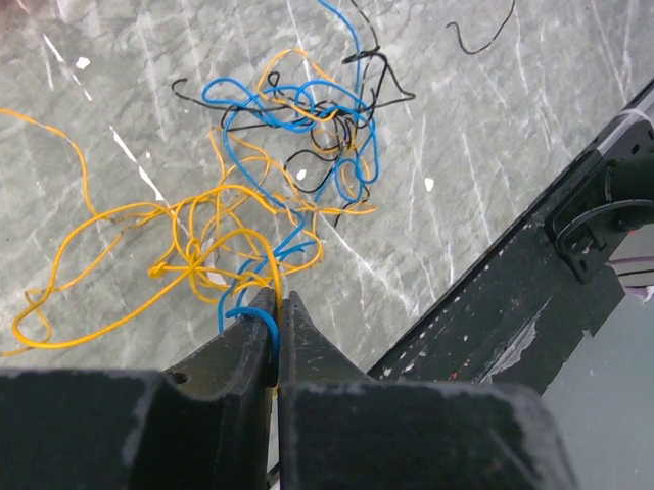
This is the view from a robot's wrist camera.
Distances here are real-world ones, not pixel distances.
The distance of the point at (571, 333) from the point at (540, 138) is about 6.9 inches.
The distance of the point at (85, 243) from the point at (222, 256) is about 3.0 inches.
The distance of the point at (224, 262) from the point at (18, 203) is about 4.4 inches.
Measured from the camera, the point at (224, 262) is 10.3 inches away.
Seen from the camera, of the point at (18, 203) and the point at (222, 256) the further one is the point at (222, 256).
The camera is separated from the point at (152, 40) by 10.1 inches.
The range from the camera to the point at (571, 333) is 15.5 inches.
